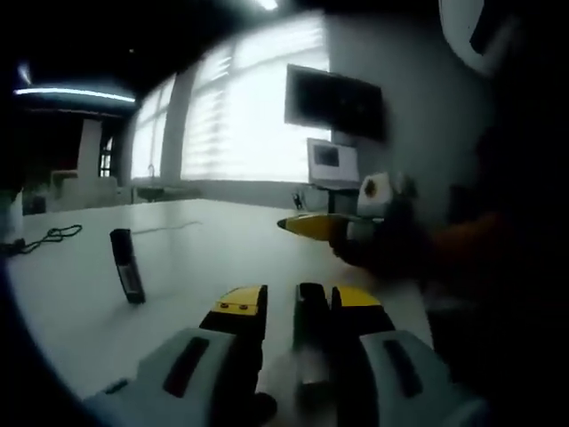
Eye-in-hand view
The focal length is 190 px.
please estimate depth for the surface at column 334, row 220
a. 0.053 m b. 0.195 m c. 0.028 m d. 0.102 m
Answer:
b
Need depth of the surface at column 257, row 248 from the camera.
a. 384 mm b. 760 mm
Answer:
a
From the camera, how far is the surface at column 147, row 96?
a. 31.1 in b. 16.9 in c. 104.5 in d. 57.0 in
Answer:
c
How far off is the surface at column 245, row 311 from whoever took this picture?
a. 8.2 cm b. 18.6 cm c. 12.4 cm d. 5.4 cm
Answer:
a
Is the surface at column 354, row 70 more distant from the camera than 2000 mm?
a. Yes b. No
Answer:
b
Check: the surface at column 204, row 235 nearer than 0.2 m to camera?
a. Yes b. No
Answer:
b
